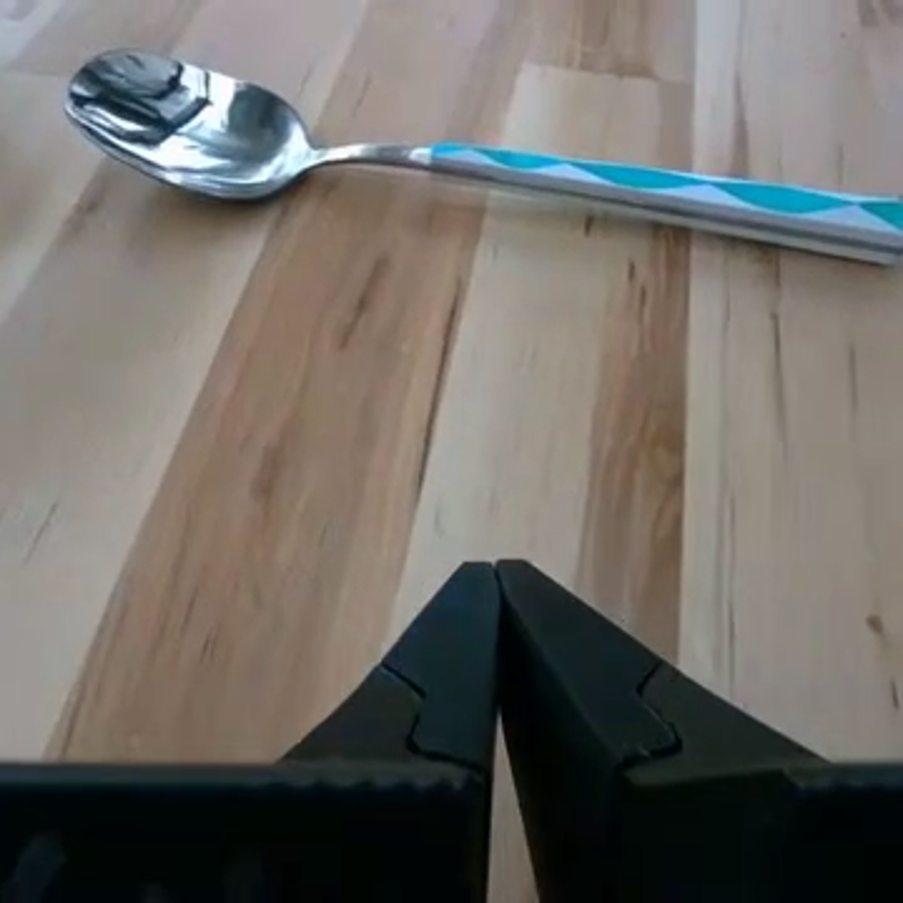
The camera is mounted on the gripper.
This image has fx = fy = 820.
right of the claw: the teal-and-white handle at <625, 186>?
Yes.
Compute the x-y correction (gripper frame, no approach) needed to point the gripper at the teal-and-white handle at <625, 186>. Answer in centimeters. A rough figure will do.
It's 3 cm right and 5 cm up.
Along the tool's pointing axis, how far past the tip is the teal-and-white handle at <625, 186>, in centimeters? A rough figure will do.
The teal-and-white handle at <625, 186>: 8 cm.
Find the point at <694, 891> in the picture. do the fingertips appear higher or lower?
In the picture, the fingertips appear higher than the point at <694, 891>.
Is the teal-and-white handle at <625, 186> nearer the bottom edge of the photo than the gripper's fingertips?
No.
